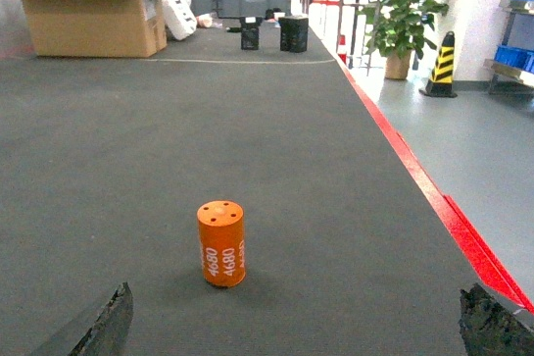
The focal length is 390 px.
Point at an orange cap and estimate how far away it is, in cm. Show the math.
Position in the image: (220, 217)
Opposite edges: (220, 200), (222, 285)
Size in pixels = sqrt((222 - 220)**2 + (285 - 200)**2) = 85 px
Real size ~ 8.5 cm
Distance = focal length * real size / size in pixels = 390 * 8.5 / 85 = 39.0 cm
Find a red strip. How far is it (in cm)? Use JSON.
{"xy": [490, 269], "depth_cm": 42.2}
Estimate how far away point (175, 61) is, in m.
1.437
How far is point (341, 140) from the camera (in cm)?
76.3
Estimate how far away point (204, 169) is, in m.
0.644
